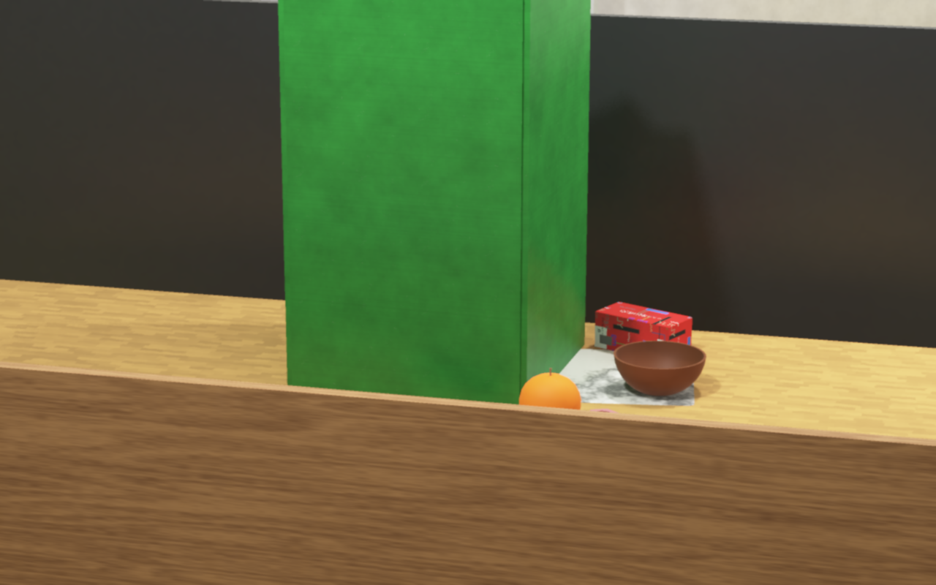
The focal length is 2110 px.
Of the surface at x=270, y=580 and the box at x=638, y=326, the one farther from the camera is the box at x=638, y=326.
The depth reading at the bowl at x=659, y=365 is 9.6 ft.
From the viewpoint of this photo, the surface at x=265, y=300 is 10.9 ft away.
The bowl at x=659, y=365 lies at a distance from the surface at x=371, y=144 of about 1.7 ft.
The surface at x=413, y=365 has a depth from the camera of 9.3 ft.
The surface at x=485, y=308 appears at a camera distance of 9.1 ft.
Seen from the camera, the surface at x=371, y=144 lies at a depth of 9.1 ft.
